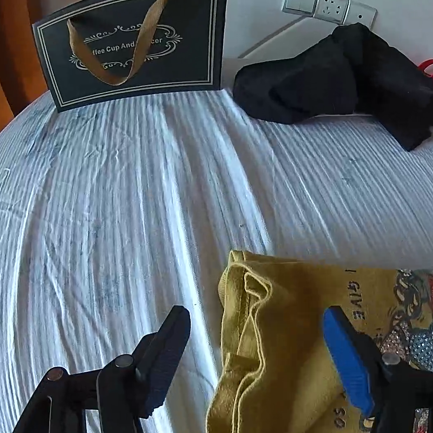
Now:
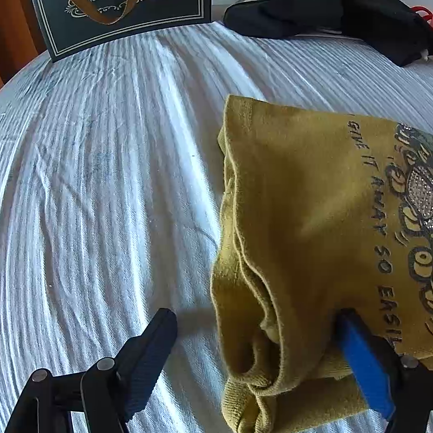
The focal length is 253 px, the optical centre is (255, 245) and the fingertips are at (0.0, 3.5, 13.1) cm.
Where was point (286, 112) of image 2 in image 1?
[291, 271]
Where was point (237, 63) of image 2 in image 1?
[241, 167]
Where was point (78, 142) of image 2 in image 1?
[86, 253]
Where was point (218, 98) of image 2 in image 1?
[220, 224]
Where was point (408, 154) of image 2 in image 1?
[397, 315]
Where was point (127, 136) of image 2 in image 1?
[133, 261]
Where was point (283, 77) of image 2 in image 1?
[286, 189]
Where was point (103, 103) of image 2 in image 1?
[107, 204]
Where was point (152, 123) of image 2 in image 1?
[157, 249]
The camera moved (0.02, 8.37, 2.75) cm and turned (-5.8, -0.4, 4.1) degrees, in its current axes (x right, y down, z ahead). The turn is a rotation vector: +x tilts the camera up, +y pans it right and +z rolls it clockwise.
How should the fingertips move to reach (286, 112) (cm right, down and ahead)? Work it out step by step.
Same point in image 1: (291, 271)
Lens distortion: too large to triangulate
Depth by eye: about 14.6 cm
Right of the camera: about 2.0 cm
Down from the camera: about -8.5 cm
Offset = (right, down, depth) - fingertips = (2.0, -8.5, 14.6) - (0.0, 3.5, 13.1) = (2.0, -12.0, 1.5) cm
Would the fingertips close on that exact spot? no
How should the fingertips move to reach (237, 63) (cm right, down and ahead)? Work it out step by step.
Same point in image 1: (241, 167)
Lens distortion: too large to triangulate
Depth by eye: about 21.0 cm
Right of the camera: about -1.9 cm
Down from the camera: about -18.6 cm
Offset = (right, down, depth) - fingertips = (-1.9, -18.6, 21.0) - (0.0, 3.5, 13.1) = (-1.9, -22.1, 7.9) cm
Would the fingertips close on that exact spot? no
